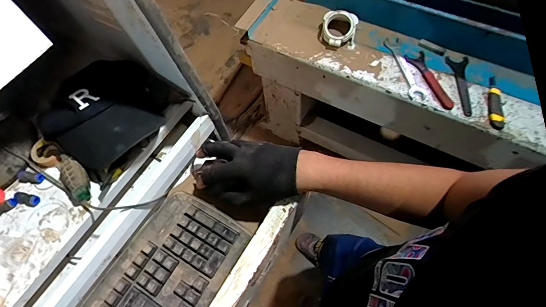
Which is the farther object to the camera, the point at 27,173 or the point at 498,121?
the point at 498,121

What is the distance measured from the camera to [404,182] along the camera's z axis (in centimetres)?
46.8

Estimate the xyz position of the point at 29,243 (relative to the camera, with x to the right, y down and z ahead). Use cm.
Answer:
(-36.1, 13.3, 47.7)

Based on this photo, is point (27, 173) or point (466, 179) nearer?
point (466, 179)

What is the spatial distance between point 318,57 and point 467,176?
790mm

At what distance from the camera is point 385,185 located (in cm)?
46.4

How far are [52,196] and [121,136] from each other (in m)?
0.17

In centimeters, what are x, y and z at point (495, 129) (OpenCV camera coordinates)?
(66.1, -7.0, 95.6)

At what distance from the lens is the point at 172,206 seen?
526 mm

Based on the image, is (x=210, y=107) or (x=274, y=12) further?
(x=274, y=12)

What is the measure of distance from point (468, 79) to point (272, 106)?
851 mm

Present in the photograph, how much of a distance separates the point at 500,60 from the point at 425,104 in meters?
0.27

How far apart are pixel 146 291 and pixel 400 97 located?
3.064 ft

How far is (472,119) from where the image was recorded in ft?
3.25

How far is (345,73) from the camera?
1.12 metres

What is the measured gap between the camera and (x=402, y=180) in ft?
1.54

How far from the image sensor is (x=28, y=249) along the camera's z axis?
0.47 meters

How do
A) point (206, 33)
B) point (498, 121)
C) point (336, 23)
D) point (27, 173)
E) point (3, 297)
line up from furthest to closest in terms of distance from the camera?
point (206, 33)
point (336, 23)
point (498, 121)
point (27, 173)
point (3, 297)

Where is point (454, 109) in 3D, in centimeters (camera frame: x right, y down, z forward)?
(57.0, -14.0, 101.3)

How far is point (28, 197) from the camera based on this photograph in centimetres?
50.4

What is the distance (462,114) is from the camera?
1003 millimetres

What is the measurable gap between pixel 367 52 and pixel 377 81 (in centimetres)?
12.6

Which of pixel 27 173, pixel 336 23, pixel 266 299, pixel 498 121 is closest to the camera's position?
pixel 27 173
